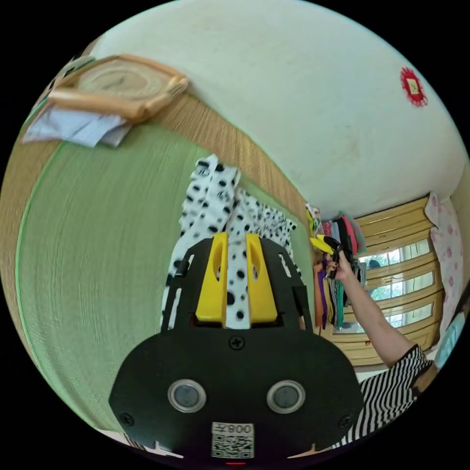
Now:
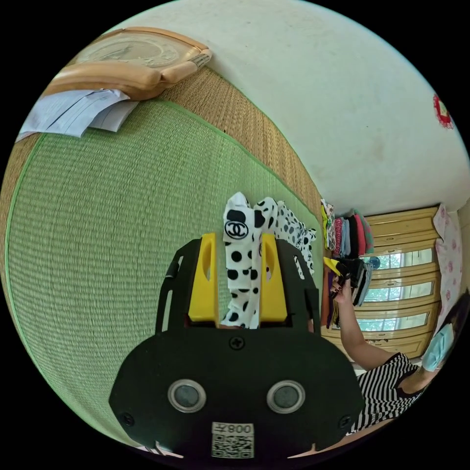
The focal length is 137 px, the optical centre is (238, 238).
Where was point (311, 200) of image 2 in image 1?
[292, 203]
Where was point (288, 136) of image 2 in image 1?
[262, 146]
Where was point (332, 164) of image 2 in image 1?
[310, 168]
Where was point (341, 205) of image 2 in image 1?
[328, 209]
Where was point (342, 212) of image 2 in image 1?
[331, 216]
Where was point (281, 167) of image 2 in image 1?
[254, 173]
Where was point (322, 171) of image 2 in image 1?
[301, 176]
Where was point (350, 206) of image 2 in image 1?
[338, 209]
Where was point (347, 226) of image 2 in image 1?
[336, 229]
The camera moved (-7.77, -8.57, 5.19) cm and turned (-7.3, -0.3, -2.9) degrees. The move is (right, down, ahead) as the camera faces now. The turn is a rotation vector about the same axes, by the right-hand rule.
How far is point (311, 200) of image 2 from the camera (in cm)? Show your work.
In image 1: (292, 203)
Lens distortion: too large to triangulate
Depth ≈ 77.8 cm
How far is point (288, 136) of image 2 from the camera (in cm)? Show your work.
In image 1: (262, 146)
Lens distortion: too large to triangulate
Depth ≈ 54.6 cm
